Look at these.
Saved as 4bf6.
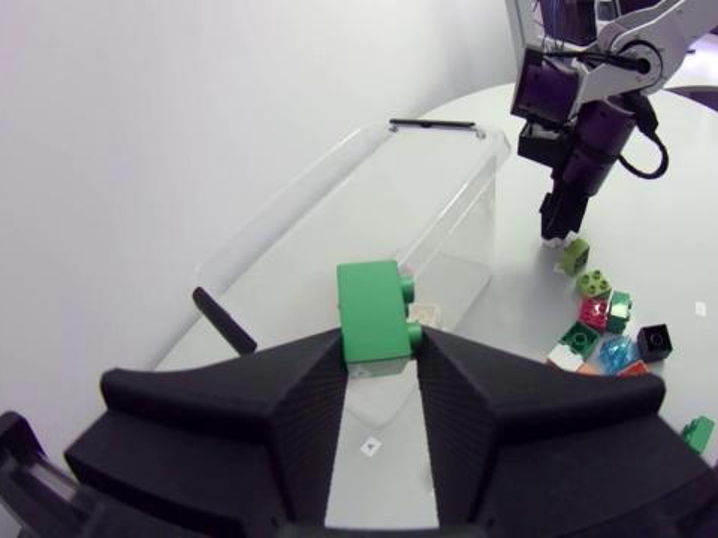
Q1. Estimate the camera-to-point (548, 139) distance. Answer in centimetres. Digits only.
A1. 27.8

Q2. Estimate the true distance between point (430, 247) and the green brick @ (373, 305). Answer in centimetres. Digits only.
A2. 12.6

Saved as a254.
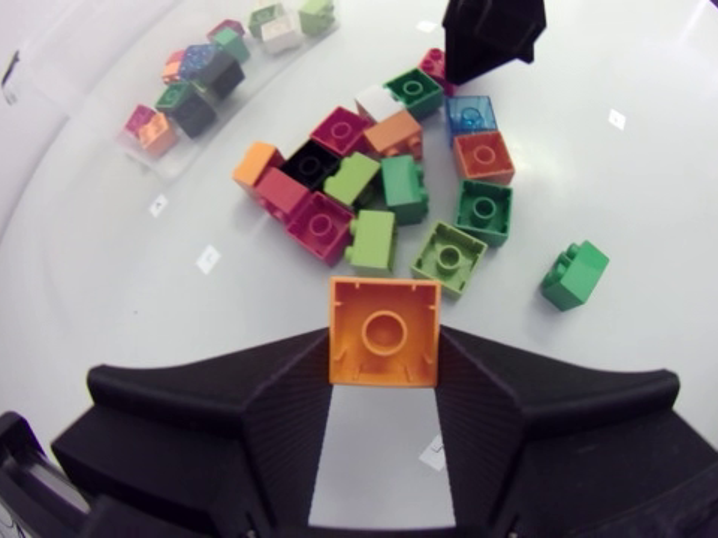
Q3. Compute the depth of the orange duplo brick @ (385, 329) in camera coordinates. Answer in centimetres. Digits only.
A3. 10.3

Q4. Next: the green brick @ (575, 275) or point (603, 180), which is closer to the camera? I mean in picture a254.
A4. green brick @ (575, 275)

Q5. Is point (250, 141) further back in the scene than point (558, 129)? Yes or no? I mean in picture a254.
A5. yes

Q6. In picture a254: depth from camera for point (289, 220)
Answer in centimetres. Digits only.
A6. 20.0

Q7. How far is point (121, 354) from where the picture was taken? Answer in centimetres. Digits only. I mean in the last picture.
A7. 22.5

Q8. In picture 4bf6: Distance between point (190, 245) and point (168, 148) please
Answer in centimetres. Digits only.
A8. 16.0

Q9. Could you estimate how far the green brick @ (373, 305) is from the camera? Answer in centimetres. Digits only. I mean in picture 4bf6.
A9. 10.4

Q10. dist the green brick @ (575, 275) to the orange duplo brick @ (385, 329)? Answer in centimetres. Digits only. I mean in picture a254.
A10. 11.6

